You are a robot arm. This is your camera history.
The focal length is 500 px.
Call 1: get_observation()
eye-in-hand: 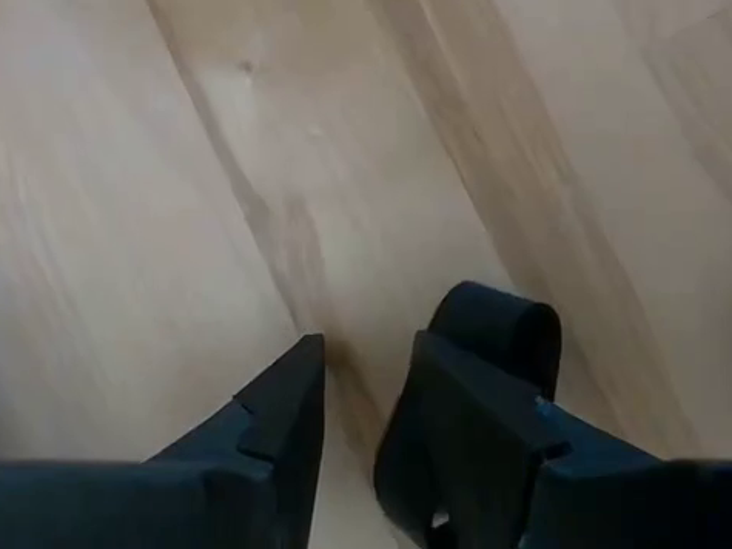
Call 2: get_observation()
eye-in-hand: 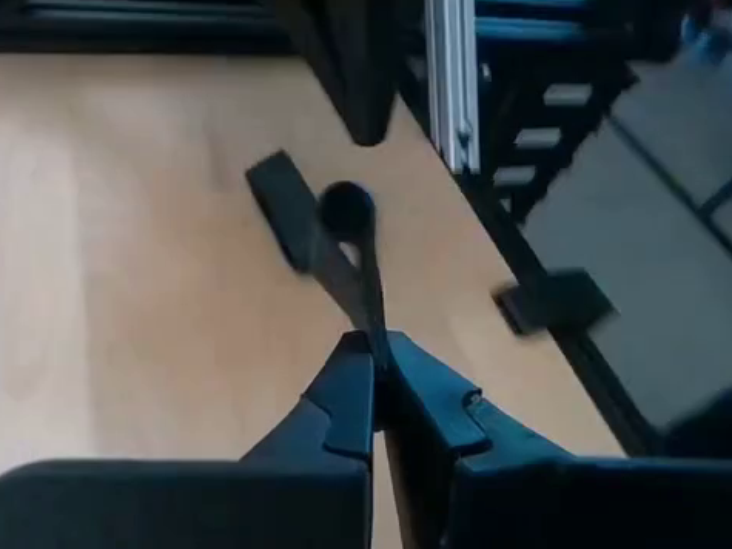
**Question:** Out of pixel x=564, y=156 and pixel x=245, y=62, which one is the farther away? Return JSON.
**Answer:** {"answer": "pixel x=564, y=156"}

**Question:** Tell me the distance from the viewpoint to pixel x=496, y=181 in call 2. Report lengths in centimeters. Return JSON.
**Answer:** {"answer_cm": 46.4}

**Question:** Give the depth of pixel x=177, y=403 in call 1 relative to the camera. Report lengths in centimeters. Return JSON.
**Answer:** {"answer_cm": 11.1}

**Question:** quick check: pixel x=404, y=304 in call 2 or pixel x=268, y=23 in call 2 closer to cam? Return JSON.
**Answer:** {"answer": "pixel x=404, y=304 in call 2"}

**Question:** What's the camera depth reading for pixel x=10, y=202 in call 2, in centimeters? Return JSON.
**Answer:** {"answer_cm": 19.2}

